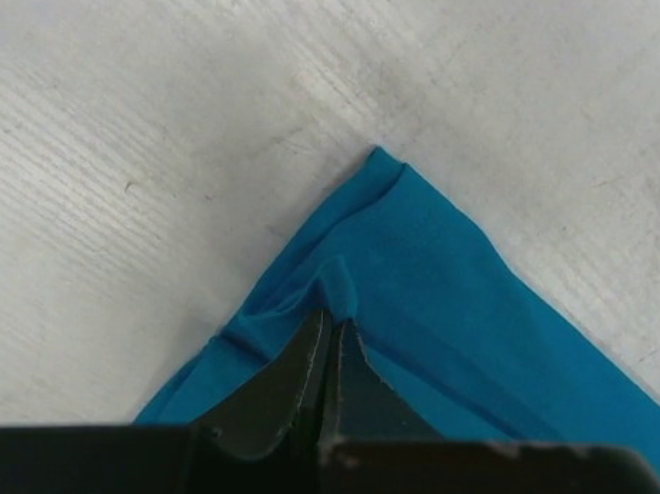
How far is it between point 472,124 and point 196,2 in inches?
3.48

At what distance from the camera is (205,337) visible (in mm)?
186

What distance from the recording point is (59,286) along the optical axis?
0.174 meters

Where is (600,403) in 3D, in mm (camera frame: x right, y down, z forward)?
(107, 62, 215)

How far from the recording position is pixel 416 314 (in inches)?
7.53

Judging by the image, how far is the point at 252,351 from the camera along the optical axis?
186mm

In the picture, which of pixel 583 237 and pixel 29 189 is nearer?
pixel 29 189

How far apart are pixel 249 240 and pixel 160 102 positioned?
0.048 meters

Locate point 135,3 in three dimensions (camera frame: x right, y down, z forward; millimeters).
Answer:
(-52, -65, 154)

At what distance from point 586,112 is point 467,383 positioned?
0.102 m

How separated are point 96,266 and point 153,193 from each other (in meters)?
0.029

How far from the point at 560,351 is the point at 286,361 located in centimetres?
13.8

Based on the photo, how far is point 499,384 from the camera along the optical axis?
204 mm

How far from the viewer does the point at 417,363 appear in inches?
7.82

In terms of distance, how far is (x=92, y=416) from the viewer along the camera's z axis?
189mm

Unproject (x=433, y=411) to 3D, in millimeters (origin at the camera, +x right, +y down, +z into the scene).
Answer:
(39, 62, 206)

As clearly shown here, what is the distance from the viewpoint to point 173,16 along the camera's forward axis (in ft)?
0.513

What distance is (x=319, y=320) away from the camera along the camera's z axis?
0.135 meters

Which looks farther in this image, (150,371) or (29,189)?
(150,371)

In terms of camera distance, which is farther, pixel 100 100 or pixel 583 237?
pixel 583 237

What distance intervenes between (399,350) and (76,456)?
0.555 ft
